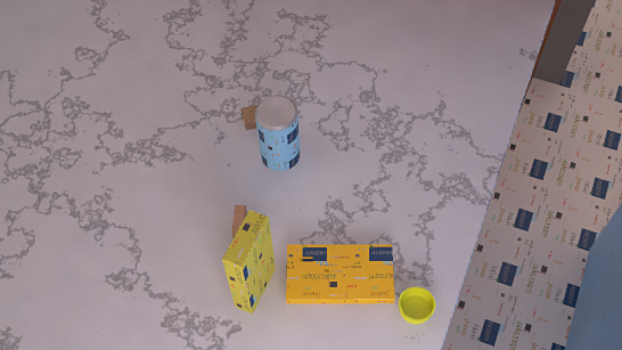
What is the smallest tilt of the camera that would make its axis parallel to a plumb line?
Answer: 33 degrees
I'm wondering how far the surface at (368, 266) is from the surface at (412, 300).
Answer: 8.5 cm
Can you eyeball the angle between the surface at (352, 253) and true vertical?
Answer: 90 degrees
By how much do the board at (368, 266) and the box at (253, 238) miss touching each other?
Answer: 1.8 cm
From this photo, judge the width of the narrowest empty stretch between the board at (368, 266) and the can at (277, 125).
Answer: 14.3 cm
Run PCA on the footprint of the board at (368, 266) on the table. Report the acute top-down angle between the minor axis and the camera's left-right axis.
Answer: 88 degrees
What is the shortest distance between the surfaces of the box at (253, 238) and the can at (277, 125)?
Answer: 16.8 cm
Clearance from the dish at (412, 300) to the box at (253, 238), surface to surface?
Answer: 19.6 cm
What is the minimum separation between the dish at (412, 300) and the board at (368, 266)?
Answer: 0.6 cm
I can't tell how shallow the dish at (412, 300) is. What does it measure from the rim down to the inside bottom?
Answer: 2.0 cm
